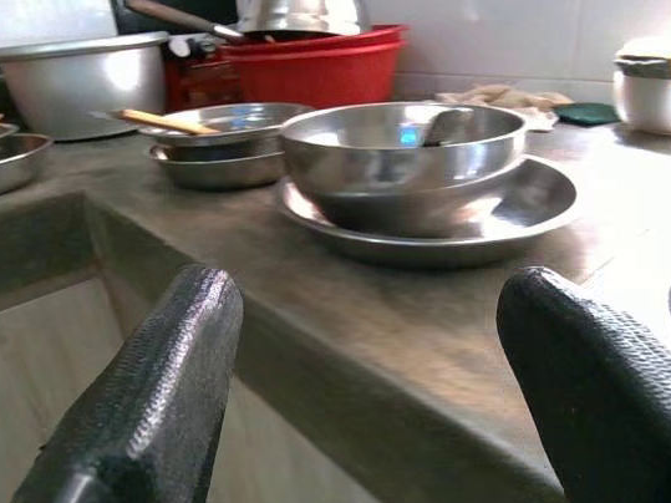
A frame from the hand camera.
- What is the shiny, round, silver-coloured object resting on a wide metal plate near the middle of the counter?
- It is a metal bowl.
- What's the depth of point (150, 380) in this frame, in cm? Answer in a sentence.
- The distance between the lens and point (150, 380) is 6.3cm.
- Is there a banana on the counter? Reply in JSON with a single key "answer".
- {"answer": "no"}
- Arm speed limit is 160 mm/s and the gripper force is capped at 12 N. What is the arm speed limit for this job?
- The arm speed limit is 160 mm/s.
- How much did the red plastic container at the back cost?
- The photo doesn't show what the red container cost, so I can't tell.
